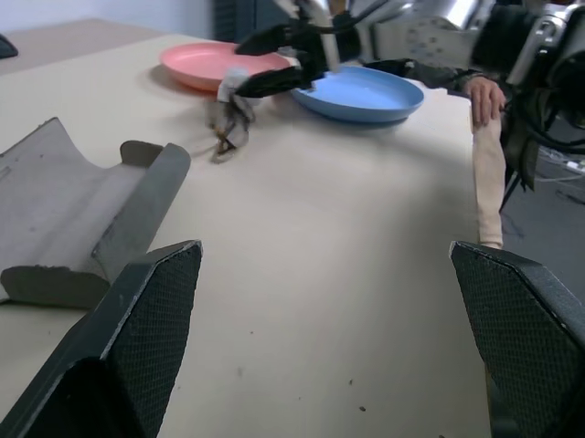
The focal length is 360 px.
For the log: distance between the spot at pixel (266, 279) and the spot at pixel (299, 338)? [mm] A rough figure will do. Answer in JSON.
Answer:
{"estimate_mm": 48}
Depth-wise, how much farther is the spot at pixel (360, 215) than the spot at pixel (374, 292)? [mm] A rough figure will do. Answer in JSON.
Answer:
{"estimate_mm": 70}
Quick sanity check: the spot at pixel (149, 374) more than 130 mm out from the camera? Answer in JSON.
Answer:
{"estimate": false}
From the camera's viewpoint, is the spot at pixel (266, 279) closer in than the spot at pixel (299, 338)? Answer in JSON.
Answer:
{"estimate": false}
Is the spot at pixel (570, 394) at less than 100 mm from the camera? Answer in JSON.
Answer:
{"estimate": true}
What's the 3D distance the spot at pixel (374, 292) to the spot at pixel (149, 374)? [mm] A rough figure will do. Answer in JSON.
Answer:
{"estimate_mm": 185}
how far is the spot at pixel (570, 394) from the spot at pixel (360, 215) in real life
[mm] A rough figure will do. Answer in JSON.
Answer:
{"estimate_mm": 246}
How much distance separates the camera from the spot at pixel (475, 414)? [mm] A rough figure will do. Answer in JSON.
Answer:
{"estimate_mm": 174}
